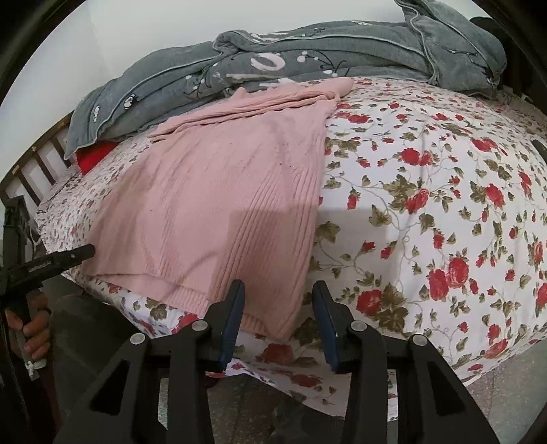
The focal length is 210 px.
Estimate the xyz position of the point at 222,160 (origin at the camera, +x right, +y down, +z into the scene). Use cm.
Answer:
(-5.5, -7.1, 19.5)

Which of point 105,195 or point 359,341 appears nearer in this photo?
point 359,341

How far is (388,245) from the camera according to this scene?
11.7cm

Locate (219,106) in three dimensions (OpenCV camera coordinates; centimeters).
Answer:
(-10.9, -23.6, 33.3)

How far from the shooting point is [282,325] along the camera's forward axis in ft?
0.366

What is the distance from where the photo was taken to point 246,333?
0.405 feet

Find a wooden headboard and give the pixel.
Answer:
(38, 160)

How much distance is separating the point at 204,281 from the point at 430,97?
0.455 meters

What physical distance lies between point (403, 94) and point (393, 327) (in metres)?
0.388

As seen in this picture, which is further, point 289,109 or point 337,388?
point 289,109

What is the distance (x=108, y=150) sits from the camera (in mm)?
691

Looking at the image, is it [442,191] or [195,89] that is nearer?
[442,191]

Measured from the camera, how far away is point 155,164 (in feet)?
0.831

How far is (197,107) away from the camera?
59.6cm

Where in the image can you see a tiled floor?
(496,402)

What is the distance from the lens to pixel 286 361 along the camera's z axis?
11.1 cm

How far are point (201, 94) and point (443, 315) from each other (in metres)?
0.756

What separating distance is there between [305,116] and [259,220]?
154 millimetres

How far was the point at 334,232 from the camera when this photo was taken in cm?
13.2
